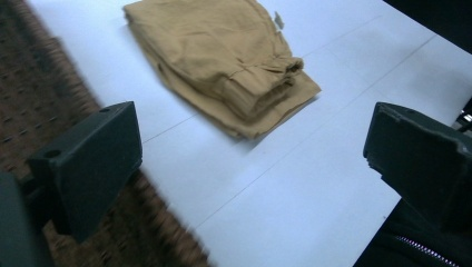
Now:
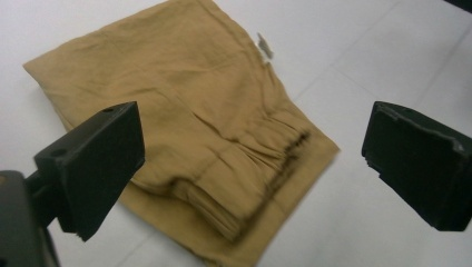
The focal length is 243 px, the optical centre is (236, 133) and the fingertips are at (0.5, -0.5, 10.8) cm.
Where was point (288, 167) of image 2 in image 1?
[285, 90]
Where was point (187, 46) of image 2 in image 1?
[225, 15]
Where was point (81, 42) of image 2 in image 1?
[159, 0]
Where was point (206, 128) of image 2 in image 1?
[236, 59]
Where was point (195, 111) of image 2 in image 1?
[229, 50]
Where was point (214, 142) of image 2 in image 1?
[241, 64]
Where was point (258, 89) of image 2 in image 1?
[271, 46]
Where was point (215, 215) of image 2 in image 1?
[240, 97]
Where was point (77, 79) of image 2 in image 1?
[156, 19]
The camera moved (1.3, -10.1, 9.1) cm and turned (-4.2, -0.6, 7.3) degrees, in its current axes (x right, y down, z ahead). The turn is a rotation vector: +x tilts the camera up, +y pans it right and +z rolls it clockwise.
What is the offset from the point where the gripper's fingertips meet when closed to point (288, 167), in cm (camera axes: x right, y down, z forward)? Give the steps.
In image 1: (285, 90)
Lens distortion: small
Corrected for the turn = (285, 90) rotated by (4.2, 0.6, -7.3) degrees = (281, 65)
Parallax in y = 65 - 167 = -102 px
Pixels from centre = 65 - 133 = -68 px
Depth = (focal length * move down - pixels from centre * move ahead) / parallax = (243 * (-10.1) - (-68) * 9.1) / (-102) = (-2454.3 - (-618.8)) / (-102) = -1835.5 / (-102) = 18.0 cm
Right of the camera = (x - centre x) * depth / focal length = (288 - 236) * 18.0 / 243 = 3.9 cm
Down from the camera = (y - centre y) * depth / focal length = (167 - 133) * 18.0 / 243 = 2.5 cm
From the fingertips = (right, down, depth) - fingertips = (3.9, 2.5, 18.0) - (0.5, -0.5, 10.8) = (3.4, 3.0, 7.2) cm
Between the fingers? no
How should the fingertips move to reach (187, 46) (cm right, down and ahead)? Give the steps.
In image 1: (225, 15)
Lens distortion: small
Corrected for the turn = (225, 15) rotated by (4.2, 0.6, -7.3) degrees = (211, -5)
Parallax in y = -5 - 46 = -51 px
Pixels from centre = -5 - 133 = -138 px
Depth = (focal length * move down - pixels from centre * move ahead) / parallax = (243 * (-10.1) - (-138) * 9.1) / (-51) = (-2454.3 - (-1255.8)) / (-51) = -1198.5 / (-51) = 23.5 cm
Right of the camera ~ -4.7 cm
Down from the camera ~ -8.6 cm
From the fingertips = (right, down, depth) - fingertips = (-4.7, -8.6, 23.5) - (0.5, -0.5, 10.8) = (-5.2, -8.1, 12.7) cm
Between the fingers? no
